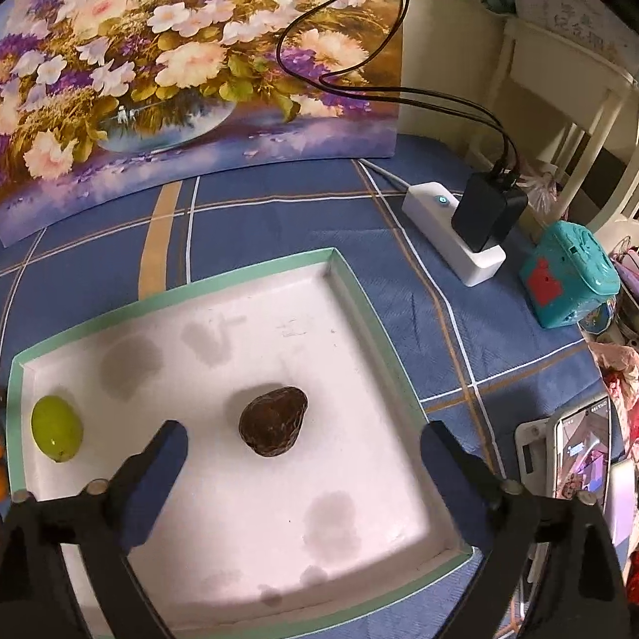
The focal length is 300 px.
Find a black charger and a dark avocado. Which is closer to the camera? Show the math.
Black charger: pixel (476, 222), depth ≈ 20.2 cm
Dark avocado: pixel (272, 421), depth ≈ 15.4 cm
Depths: 15.4 < 20.2
Closer: dark avocado
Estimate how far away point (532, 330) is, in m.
0.21
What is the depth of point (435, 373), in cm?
19.8
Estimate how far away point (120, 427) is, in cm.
17.5
